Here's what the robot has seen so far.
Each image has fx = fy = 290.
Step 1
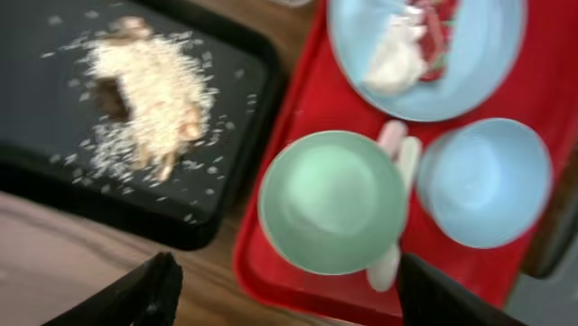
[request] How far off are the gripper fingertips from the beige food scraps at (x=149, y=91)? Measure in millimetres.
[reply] 218 mm
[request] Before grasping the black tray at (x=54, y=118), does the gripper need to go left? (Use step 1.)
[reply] yes
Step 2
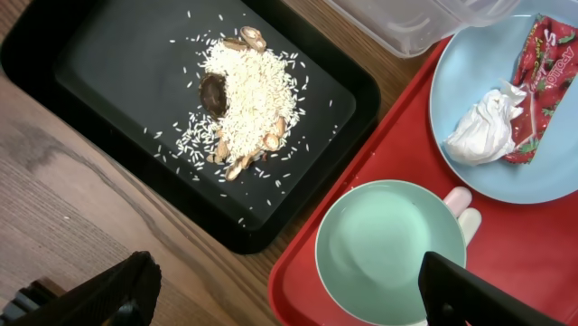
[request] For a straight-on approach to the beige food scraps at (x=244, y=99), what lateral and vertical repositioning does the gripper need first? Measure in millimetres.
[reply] left 40 mm, up 8 mm
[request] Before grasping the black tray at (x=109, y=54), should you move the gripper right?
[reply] no
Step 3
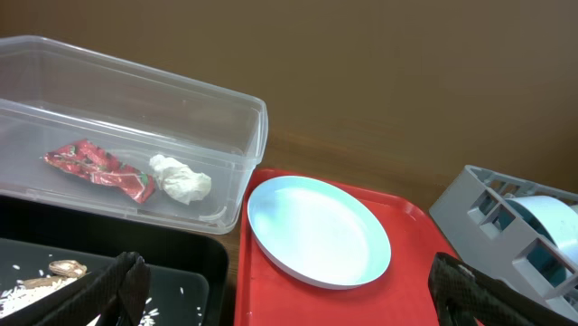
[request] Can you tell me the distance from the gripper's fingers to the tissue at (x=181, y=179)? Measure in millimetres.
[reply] 230 mm
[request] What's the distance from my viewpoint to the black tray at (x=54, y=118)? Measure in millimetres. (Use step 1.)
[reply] 249 mm
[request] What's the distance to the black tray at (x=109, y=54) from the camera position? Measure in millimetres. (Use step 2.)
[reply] 272 mm
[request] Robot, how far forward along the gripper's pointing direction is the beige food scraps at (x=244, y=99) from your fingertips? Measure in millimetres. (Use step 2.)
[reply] 190 mm
